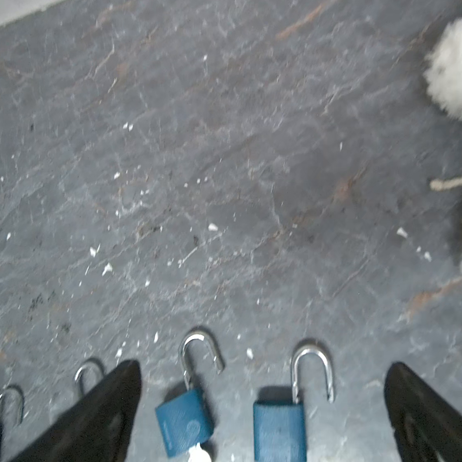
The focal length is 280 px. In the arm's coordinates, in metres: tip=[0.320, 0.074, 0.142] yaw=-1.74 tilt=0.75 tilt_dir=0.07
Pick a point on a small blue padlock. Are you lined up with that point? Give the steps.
Small blue padlock: at (279, 418)
Where the gripper would land if lowered straight down: (296, 328)
Offset right in the image: about -0.013 m
Offset up in the image: about -0.057 m
Image right, in the arm's axes = (cos(yaw), sin(yaw)) = (cos(-1.74), sin(-1.74)) = (-0.168, -0.986)
Image up, in the arm's axes = (-sin(yaw), cos(yaw)) = (0.986, -0.168)
Move = offset right * image right + offset up * image up = -0.013 * (-0.168, -0.986) + (-0.057) * (0.986, -0.168) = (-0.054, 0.022) m
Target = tip + move = (0.320, 0.074) + (-0.054, 0.022) = (0.266, 0.096) m
Length of the move = sqrt((-0.054)^2 + 0.022^2) = 0.058 m
Lined up (within 0.02 m)? 0.058 >= 0.02, so no
